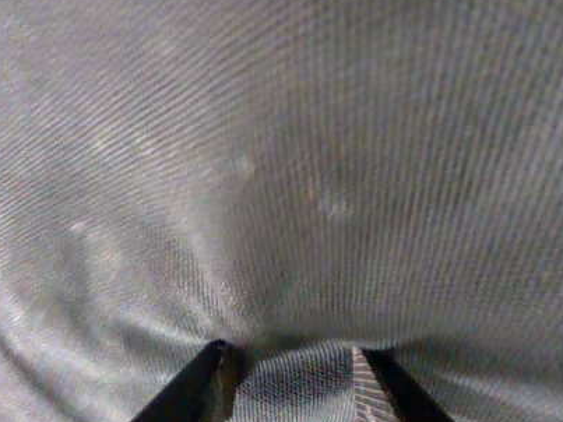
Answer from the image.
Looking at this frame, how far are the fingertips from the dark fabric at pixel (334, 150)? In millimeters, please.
47 mm
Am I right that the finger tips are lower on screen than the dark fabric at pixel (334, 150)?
yes
